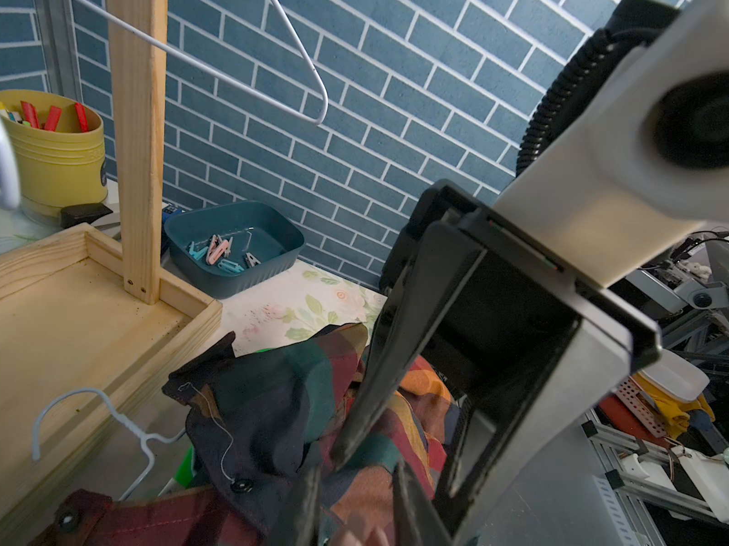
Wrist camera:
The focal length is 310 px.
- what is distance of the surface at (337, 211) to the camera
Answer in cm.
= 69.7
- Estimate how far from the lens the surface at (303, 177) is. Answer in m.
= 0.658
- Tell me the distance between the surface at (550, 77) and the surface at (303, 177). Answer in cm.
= 47.4
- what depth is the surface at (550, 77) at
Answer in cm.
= 54.8
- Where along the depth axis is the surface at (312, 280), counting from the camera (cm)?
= 66.7
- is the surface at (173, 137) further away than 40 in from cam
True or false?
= False
